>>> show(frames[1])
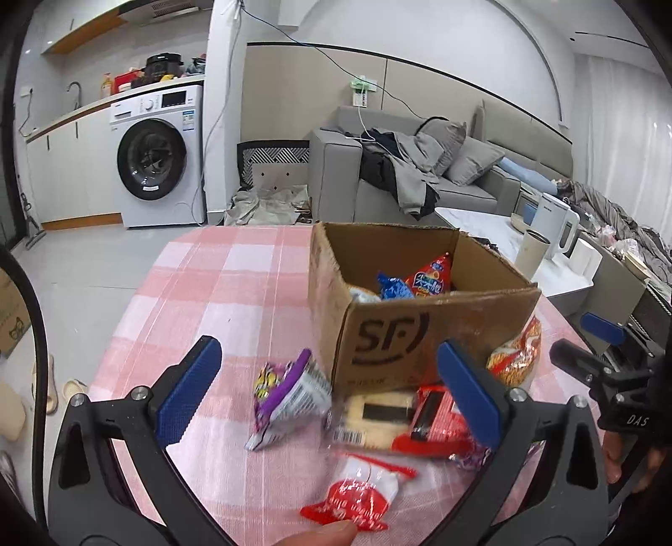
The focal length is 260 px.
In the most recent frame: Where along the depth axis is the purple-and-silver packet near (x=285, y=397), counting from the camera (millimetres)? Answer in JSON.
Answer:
{"estimate_mm": 183}
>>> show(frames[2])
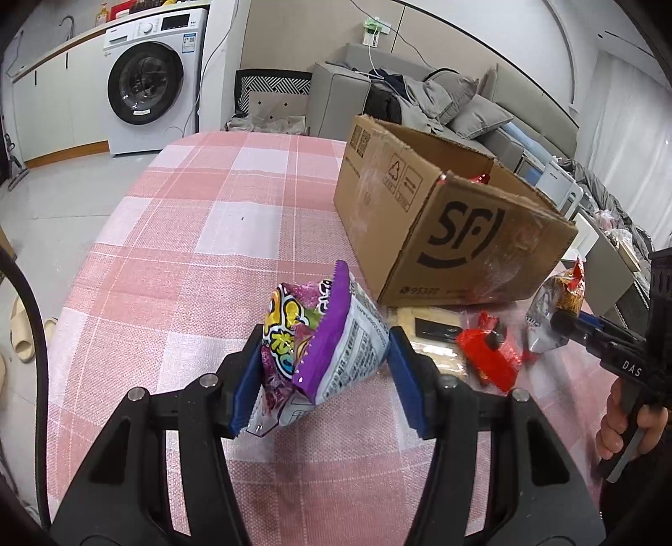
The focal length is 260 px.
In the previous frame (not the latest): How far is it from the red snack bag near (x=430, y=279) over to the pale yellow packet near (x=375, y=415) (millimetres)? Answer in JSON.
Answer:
{"estimate_mm": 206}
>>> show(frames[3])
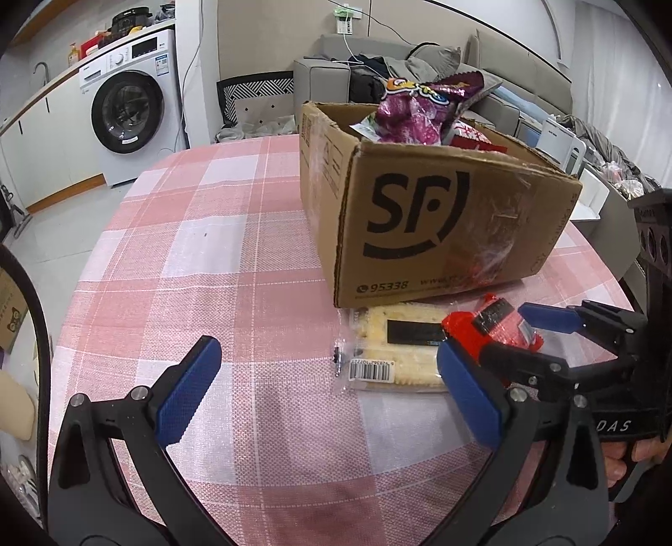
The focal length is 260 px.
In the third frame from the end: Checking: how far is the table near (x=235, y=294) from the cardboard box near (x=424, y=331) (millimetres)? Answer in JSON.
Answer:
{"estimate_mm": 303}
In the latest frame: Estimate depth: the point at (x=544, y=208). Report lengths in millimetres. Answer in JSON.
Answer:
{"estimate_mm": 157}
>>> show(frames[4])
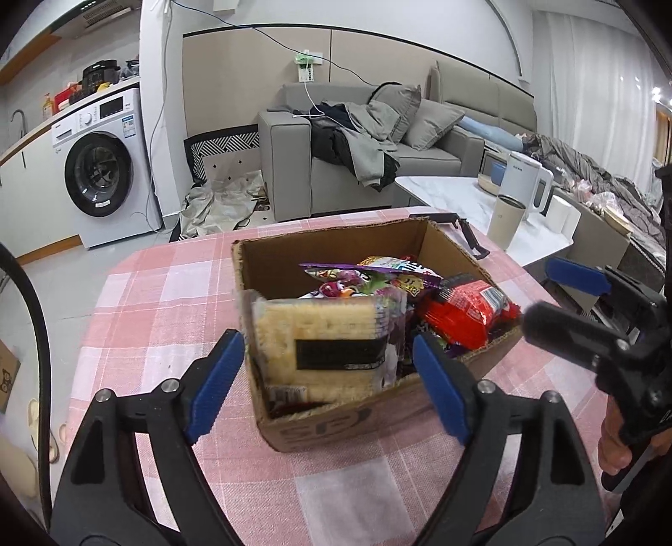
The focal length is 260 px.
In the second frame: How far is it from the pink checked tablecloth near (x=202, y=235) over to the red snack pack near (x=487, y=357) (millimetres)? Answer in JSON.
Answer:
{"estimate_mm": 294}
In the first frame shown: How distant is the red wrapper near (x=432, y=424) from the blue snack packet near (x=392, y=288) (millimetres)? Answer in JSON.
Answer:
{"estimate_mm": 170}
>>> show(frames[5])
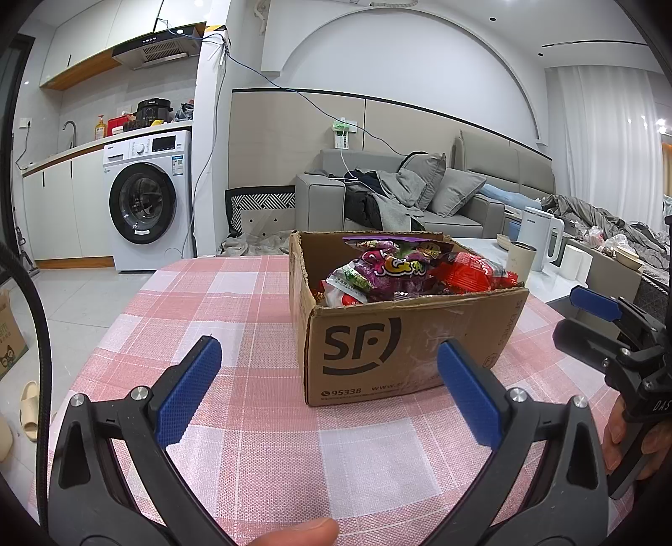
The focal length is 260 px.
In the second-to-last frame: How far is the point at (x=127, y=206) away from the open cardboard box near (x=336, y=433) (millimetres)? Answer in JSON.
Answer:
{"estimate_mm": 1894}
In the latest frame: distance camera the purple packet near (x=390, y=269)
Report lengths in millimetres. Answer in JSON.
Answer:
{"estimate_mm": 248}
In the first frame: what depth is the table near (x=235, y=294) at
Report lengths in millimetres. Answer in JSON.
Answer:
{"estimate_mm": 401}
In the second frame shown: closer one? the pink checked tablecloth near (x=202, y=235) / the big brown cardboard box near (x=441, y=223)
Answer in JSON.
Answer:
{"estimate": "big brown cardboard box"}
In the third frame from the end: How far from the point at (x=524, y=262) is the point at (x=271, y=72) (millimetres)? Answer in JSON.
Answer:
{"estimate_mm": 2291}
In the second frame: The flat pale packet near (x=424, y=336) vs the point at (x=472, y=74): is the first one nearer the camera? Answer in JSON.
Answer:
{"estimate": true}
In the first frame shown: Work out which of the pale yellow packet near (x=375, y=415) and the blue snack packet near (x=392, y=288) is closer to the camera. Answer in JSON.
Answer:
{"estimate": "pale yellow packet"}
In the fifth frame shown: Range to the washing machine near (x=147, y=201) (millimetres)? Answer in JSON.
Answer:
{"estimate_mm": 1529}
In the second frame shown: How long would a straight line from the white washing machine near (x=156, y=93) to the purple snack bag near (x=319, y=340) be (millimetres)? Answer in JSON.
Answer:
{"estimate_mm": 1897}
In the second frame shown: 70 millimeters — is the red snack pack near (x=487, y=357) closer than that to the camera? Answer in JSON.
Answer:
{"estimate": false}
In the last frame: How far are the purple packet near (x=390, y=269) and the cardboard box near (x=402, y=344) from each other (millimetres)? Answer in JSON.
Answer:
{"estimate_mm": 74}
